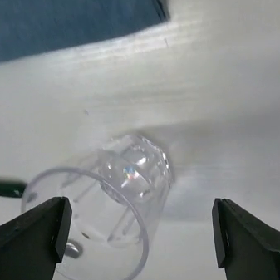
Prompt: gripper to the cup at 108,216: go left or go right? Answer in a sentence.
Response: In the photo, the cup at 108,216 is found to the left of the gripper.

Prompt: Given the gripper's current pointing direction, how far ahead of the fingertips is the cup at 108,216? Answer in a sentence.
Response: The axial distance from the jaws to the cup at 108,216 is 7.0 centimetres.

